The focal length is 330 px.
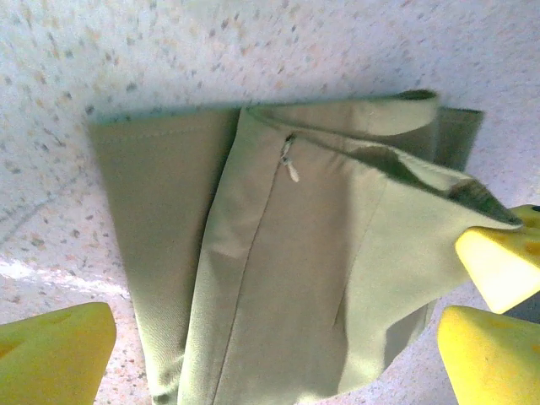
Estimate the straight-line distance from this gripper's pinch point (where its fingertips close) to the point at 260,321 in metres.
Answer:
0.10

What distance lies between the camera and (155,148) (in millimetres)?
142

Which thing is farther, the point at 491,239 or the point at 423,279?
the point at 423,279

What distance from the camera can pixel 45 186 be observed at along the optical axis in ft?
0.43

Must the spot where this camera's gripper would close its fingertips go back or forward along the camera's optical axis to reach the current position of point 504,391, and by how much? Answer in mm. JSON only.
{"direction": "back", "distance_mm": 25}

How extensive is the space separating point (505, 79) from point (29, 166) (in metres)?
0.33

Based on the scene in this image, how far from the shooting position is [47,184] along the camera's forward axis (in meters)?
0.13

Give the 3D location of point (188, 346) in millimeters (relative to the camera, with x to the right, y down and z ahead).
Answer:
(-42, 75, 170)

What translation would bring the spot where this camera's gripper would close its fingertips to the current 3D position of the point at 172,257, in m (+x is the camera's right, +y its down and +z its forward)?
(-0.049, -0.007, 0.066)

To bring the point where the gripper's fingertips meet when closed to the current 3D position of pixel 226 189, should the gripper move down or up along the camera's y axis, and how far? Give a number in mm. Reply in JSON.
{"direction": "up", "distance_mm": 40}

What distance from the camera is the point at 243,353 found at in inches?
7.18

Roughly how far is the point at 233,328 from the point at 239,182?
0.08 m

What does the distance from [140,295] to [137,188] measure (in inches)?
2.16

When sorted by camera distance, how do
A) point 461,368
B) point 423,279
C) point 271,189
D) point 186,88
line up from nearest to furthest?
1. point 461,368
2. point 186,88
3. point 271,189
4. point 423,279

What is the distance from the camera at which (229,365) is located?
0.18 meters

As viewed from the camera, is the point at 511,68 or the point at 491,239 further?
the point at 511,68

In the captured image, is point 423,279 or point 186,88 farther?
point 423,279

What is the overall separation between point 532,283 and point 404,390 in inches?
11.58

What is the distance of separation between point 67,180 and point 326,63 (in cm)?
13.9

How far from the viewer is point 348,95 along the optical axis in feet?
0.63

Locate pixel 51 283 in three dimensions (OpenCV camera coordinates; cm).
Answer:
(-9.7, 3.6, 14.4)

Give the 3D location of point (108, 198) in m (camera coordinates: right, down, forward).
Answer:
(-0.070, -0.001, 0.142)

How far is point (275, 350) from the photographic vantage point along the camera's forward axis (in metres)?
0.20

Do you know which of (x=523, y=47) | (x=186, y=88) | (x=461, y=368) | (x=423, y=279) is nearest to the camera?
(x=461, y=368)

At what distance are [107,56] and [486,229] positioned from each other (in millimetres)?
184

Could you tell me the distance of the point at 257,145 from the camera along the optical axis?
15.6 centimetres

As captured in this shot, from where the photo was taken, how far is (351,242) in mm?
201
